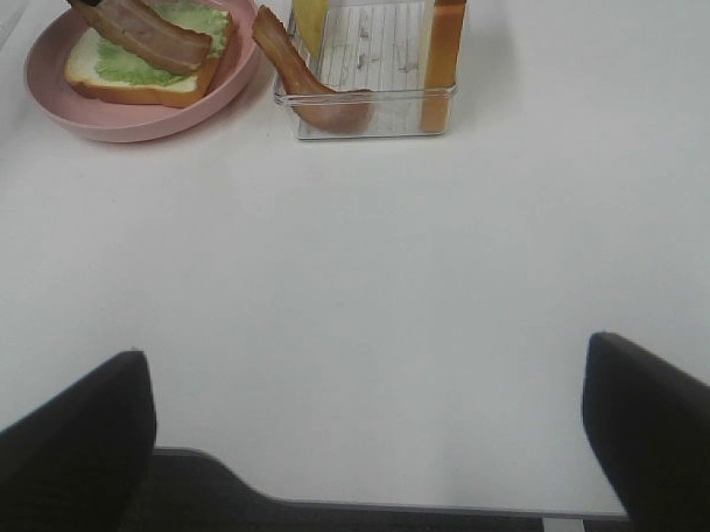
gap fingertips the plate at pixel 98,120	44.2 cm
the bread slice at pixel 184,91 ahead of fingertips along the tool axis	37.8 cm
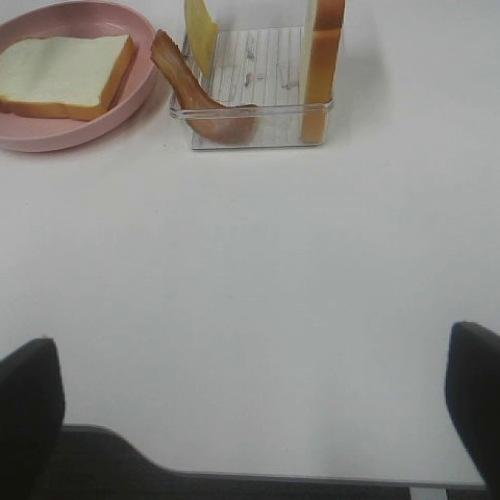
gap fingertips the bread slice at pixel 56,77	44.5 cm
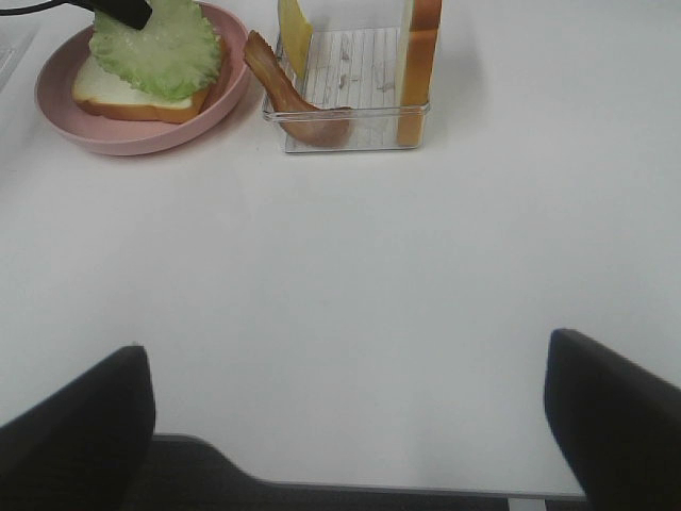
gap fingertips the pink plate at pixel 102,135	44.2 cm
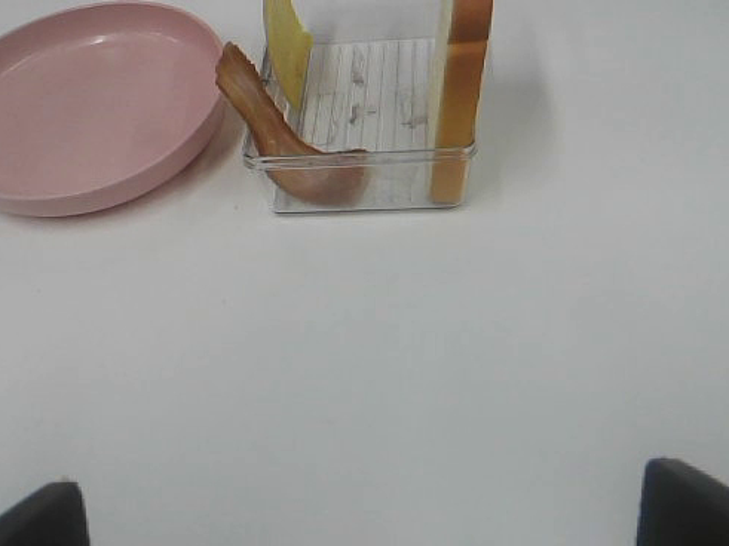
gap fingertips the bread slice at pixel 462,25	29.6 cm
